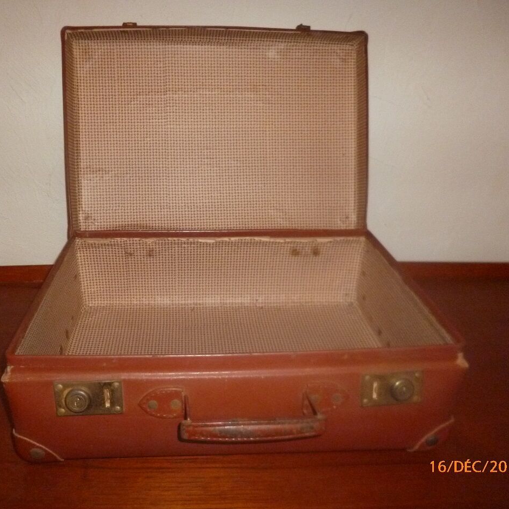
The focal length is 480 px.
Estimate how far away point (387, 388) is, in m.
0.51
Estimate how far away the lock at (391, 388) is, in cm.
51.6
